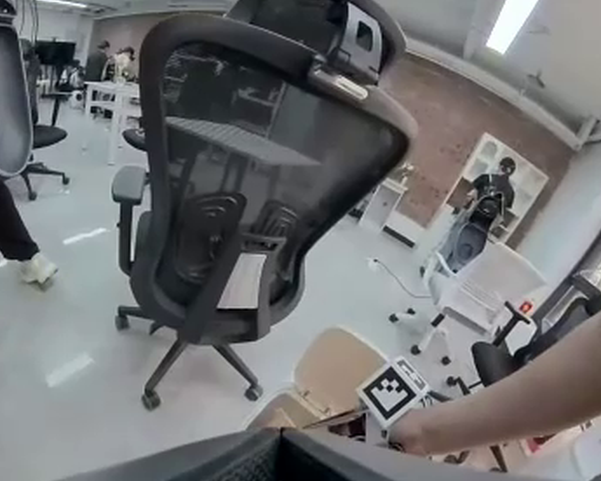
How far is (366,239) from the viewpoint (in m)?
3.29

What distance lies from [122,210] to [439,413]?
0.80 m

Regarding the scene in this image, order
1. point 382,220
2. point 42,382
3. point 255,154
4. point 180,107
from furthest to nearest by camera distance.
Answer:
point 382,220, point 42,382, point 255,154, point 180,107

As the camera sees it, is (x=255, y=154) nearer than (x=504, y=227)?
Yes

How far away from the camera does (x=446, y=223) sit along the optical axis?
3.47 meters

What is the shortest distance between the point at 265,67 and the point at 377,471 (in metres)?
0.44

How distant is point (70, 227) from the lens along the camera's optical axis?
4.348 ft

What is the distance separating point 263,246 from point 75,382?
33.17 inches

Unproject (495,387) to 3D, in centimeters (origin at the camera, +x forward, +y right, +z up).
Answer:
(25.6, 24.8, -16.7)

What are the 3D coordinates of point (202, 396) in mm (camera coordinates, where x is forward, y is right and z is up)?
(811, -358, -565)

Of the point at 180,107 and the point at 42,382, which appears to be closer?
the point at 180,107

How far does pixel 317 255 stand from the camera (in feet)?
7.57

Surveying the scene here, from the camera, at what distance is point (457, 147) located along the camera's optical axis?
339.0cm

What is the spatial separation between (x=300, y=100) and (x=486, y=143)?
12.731ft

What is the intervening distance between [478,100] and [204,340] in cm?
422.4

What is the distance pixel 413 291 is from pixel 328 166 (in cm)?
234.8

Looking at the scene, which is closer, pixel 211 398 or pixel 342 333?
pixel 342 333

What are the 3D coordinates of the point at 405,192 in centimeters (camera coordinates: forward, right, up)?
(377.9, 149.3, 71.6)

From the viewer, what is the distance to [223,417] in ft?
2.54

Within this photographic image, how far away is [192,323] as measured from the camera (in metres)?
0.59

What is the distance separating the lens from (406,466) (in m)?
0.06

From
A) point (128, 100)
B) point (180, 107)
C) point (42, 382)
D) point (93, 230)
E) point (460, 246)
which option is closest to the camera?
point (180, 107)

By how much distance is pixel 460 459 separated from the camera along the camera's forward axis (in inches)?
37.43
